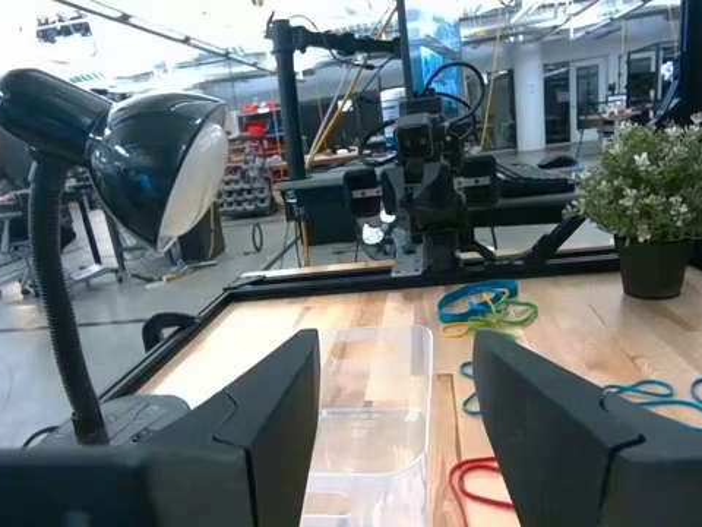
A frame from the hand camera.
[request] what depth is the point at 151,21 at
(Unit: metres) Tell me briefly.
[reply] Looks like 3.822 m.
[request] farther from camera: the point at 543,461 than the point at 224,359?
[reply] no
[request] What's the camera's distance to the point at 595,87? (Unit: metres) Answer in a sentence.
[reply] It's 3.188 m away.
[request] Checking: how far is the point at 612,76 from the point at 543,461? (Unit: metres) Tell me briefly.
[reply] Around 3.762 m, point to point.
